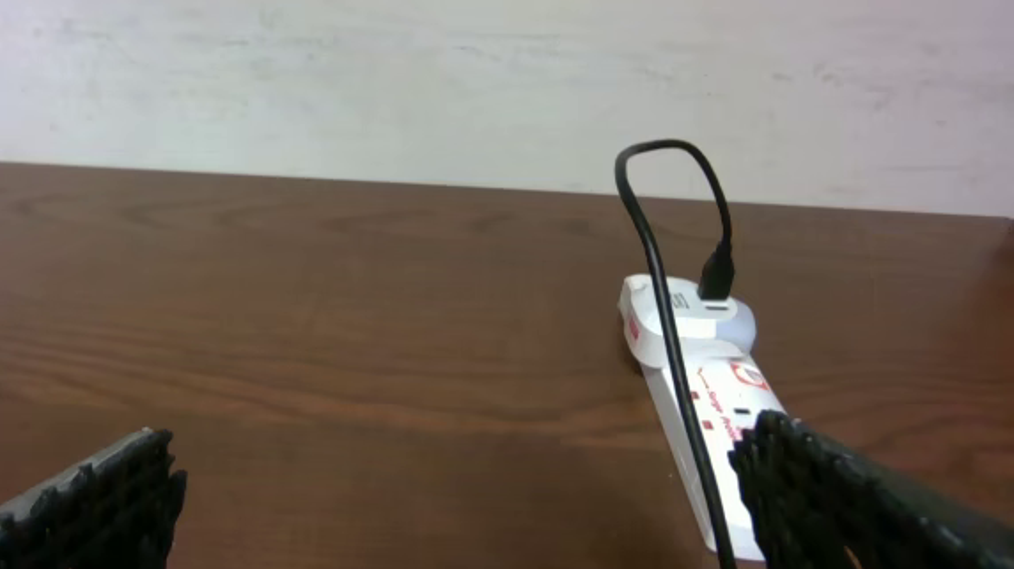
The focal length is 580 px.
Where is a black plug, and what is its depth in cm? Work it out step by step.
Location: (717, 280)
Endpoints: (711, 300), (726, 241)
Span in the image = √((726 - 711)² + (300 - 241)²) = 61 px
Actual span ≈ 3.5 cm
Depth = focal length · actual span / span in the image = 580 · 3.5 / 61 = 33.3 cm
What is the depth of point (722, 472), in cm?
27.1
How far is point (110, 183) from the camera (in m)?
0.597
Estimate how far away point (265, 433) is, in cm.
31.2
